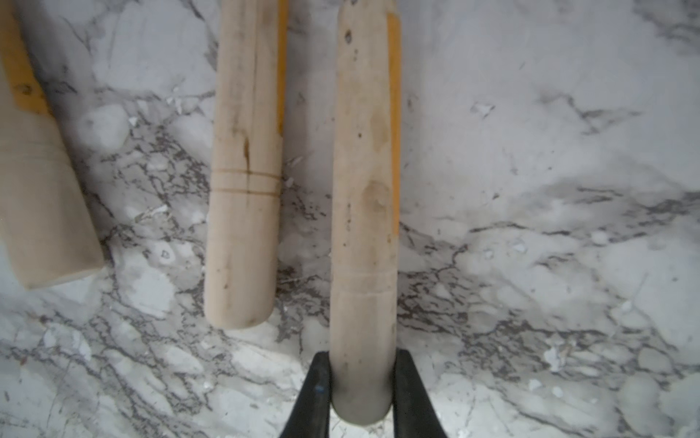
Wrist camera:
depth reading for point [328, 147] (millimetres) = 95
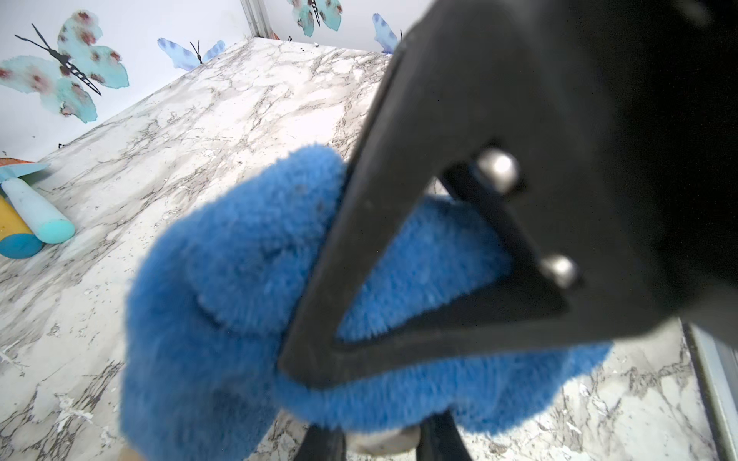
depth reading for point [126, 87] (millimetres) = 432
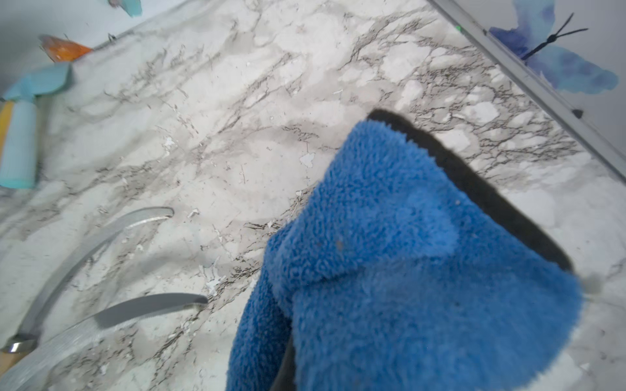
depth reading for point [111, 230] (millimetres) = 218
